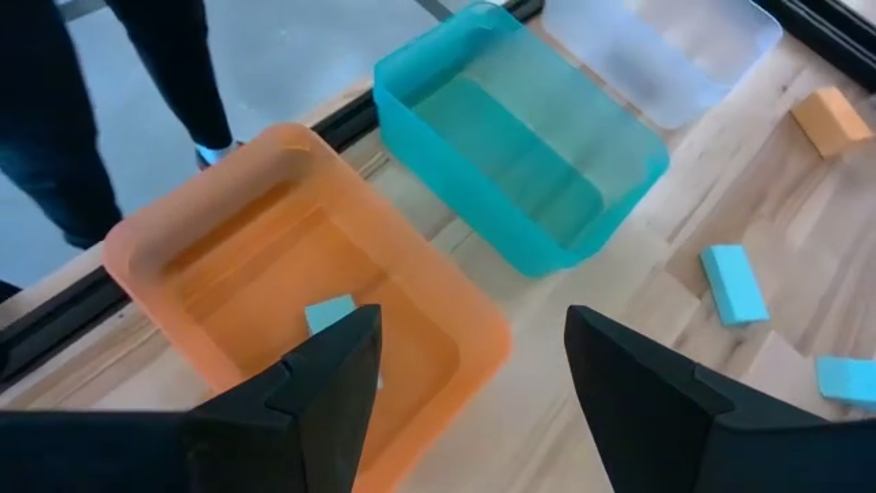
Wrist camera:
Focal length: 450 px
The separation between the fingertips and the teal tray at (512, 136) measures 0.289 meters.
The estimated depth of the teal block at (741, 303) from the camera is 0.331 meters.
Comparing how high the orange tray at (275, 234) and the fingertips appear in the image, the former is higher.
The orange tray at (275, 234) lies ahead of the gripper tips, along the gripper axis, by 0.188 meters.
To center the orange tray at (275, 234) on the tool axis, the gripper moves 0.123 meters left and 0.036 meters down.
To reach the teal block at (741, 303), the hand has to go right.
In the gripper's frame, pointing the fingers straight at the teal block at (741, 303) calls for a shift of 0.215 meters right and 0.095 meters down.
